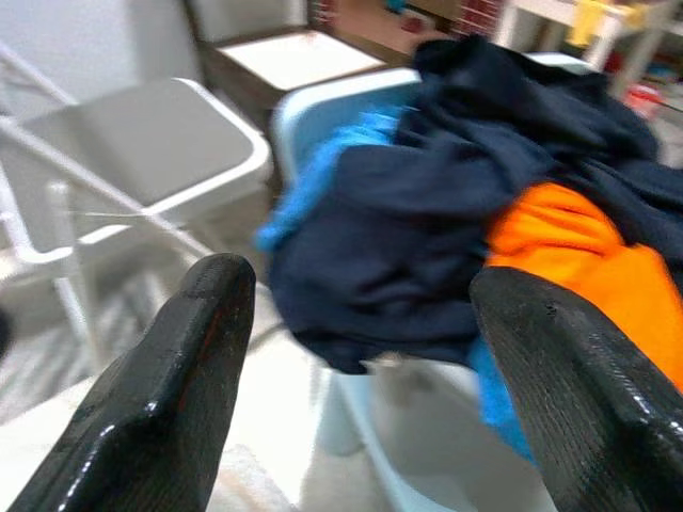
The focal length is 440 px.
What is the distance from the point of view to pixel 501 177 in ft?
0.936

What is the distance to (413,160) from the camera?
289 mm

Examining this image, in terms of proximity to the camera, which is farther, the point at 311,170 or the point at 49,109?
the point at 49,109

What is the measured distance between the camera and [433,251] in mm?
272

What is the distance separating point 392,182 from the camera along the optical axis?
0.917 feet

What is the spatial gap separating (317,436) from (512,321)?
82.5 centimetres

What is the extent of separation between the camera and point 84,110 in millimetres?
809

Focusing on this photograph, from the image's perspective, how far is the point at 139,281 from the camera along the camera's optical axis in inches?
41.73

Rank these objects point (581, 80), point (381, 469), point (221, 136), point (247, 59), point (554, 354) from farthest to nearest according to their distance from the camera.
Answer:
point (247, 59)
point (221, 136)
point (381, 469)
point (581, 80)
point (554, 354)

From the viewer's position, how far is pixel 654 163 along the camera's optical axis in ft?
1.353

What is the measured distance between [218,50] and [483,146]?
0.898m

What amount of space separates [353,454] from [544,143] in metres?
0.666

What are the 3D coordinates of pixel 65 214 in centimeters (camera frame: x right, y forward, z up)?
(-34.2, 52.8, 5.4)

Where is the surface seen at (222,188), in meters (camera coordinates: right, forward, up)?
(-0.199, 0.696, 0.113)

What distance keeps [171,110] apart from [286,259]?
24.94 inches

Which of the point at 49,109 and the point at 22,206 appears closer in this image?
the point at 22,206

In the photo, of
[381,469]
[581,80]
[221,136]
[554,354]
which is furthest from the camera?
[221,136]

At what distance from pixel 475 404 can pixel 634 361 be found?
0.205 meters

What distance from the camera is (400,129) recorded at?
1.120ft

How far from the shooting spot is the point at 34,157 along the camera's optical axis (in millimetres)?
478

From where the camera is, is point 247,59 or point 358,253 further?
point 247,59

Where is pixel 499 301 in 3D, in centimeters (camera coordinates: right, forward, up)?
(3.1, 9.0, -0.9)

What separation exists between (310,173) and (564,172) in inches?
7.87
